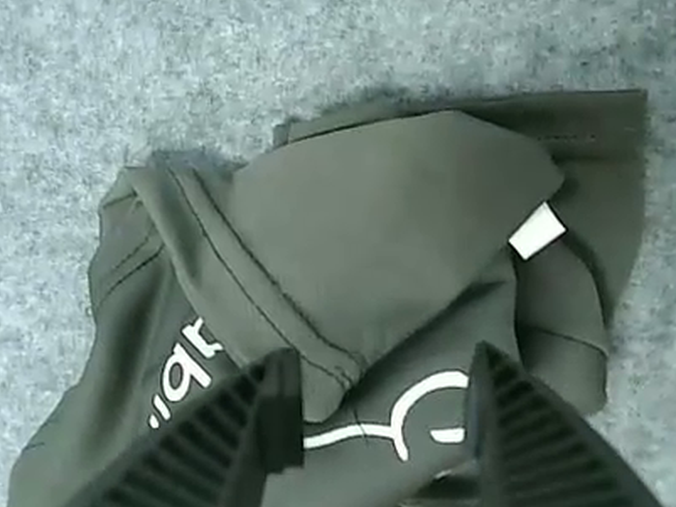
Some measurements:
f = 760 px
Compute the depth of the black shirt located at (383,204) in camera coordinates. I need it in inches. Answer: Approx. 7.6 in.
I'm checking: pixel (230,7) further than 5 in from the camera? True or false? Answer: True.
What's the camera depth reading for pixel (616,201) (inches)? Answer: Approx. 8.4 in.
